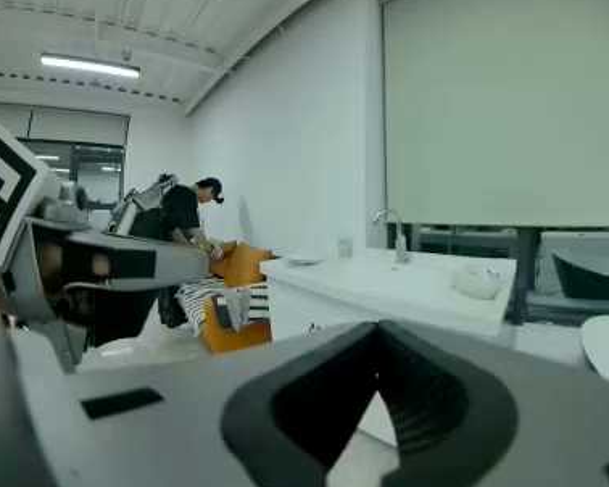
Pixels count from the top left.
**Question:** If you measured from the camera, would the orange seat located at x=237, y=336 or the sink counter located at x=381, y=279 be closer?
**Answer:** the sink counter

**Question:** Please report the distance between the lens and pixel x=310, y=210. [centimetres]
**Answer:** 166.7 cm

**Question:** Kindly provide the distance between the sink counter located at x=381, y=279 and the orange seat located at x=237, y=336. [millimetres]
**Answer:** 987 mm

